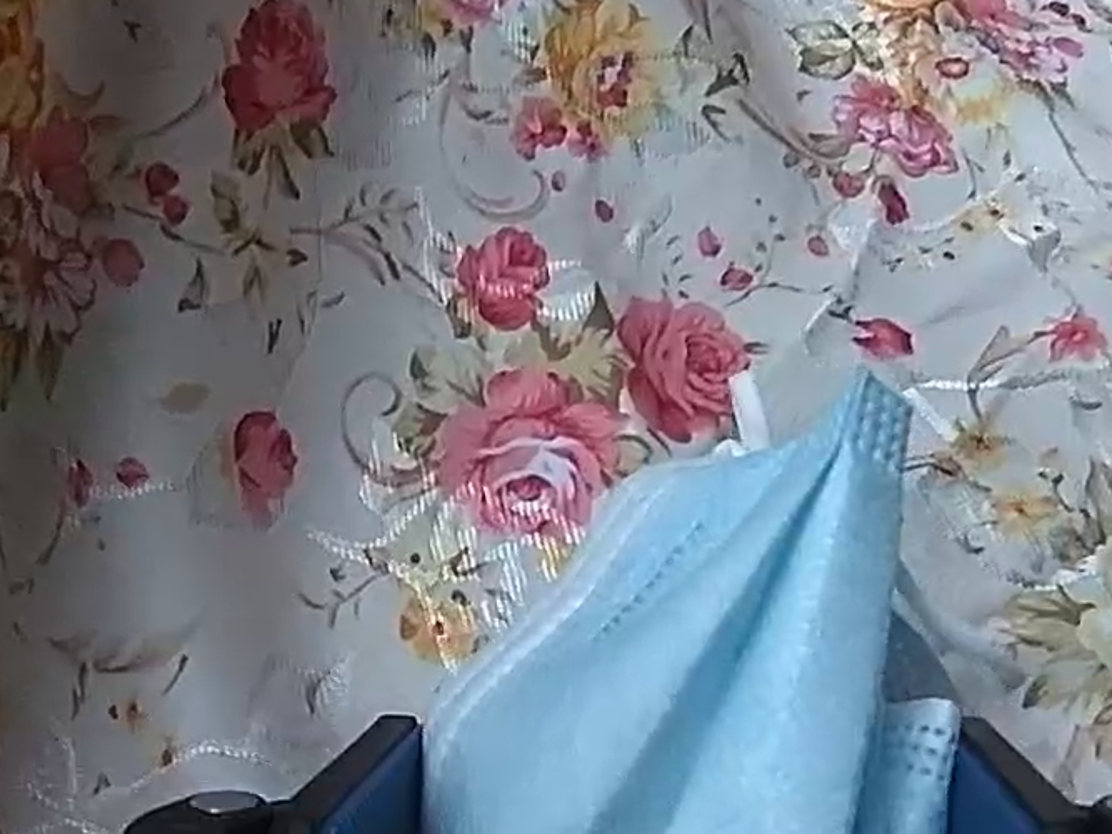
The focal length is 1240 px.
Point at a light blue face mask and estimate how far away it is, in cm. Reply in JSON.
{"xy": [682, 814], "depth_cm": 12.1}
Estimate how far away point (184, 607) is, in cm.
15.3
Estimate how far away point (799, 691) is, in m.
0.122
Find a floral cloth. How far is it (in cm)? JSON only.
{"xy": [137, 2], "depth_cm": 15.3}
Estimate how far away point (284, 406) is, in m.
0.172
